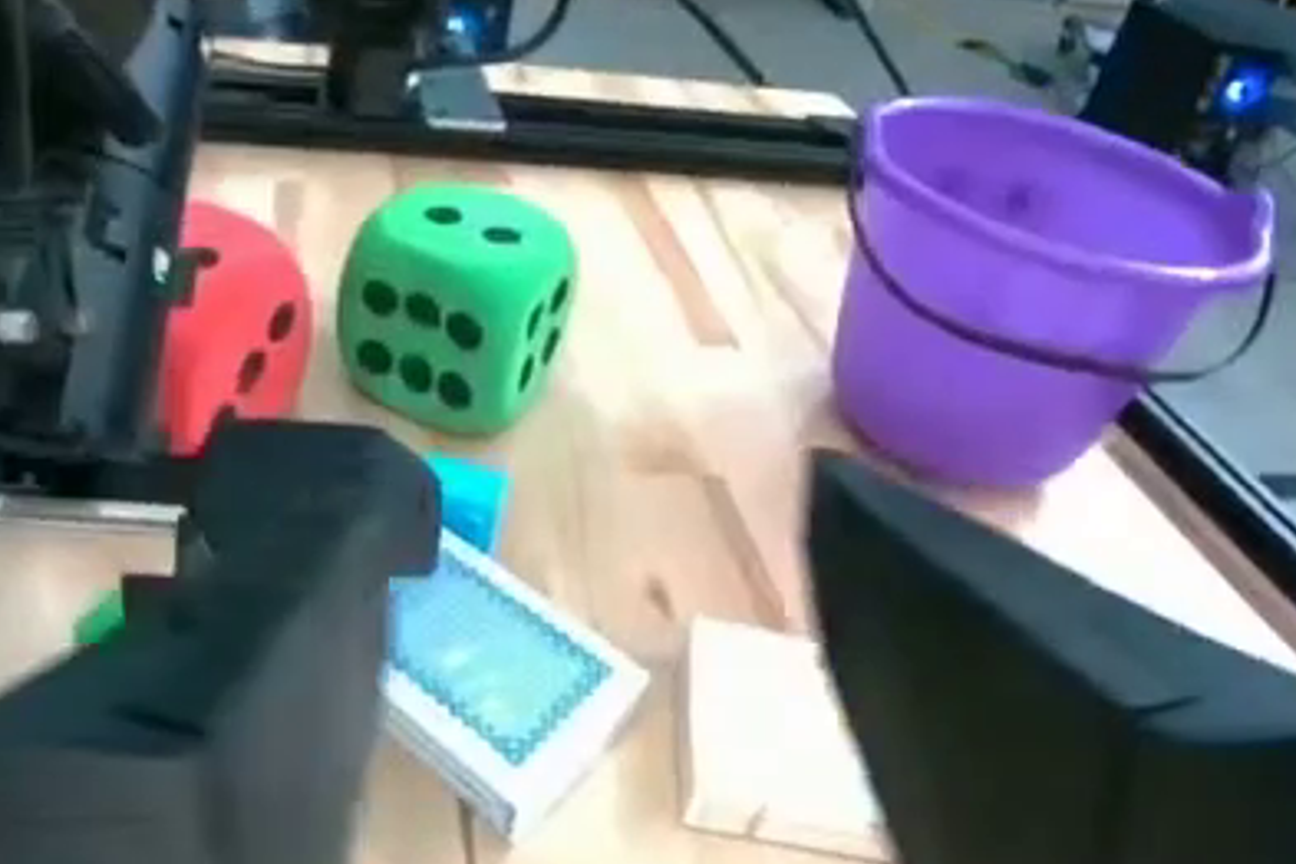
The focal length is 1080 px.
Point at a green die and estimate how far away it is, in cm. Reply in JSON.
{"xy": [460, 288], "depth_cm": 41.6}
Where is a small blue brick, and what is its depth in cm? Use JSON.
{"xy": [473, 486], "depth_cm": 37.7}
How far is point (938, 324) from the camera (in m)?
0.416
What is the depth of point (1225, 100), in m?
2.867
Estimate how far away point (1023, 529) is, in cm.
45.7
